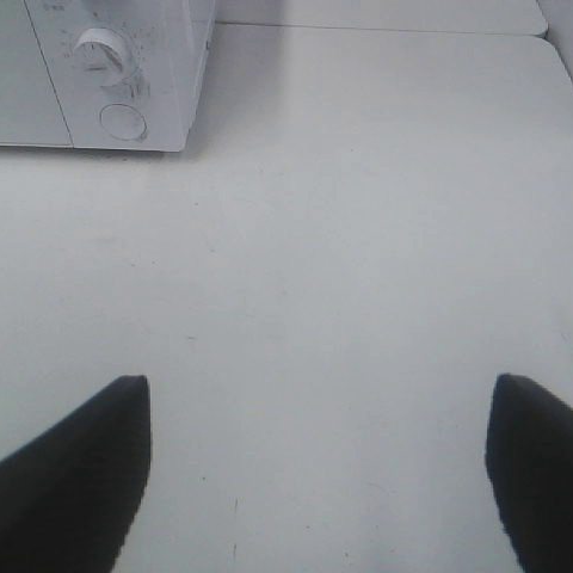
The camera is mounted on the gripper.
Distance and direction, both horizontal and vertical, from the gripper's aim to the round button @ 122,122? 15.4 centimeters left, 0.6 centimeters up
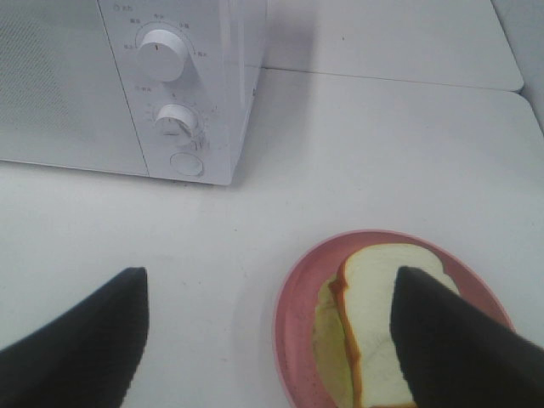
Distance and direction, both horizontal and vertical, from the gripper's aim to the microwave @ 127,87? 12.1 centimeters left, 2.1 centimeters up
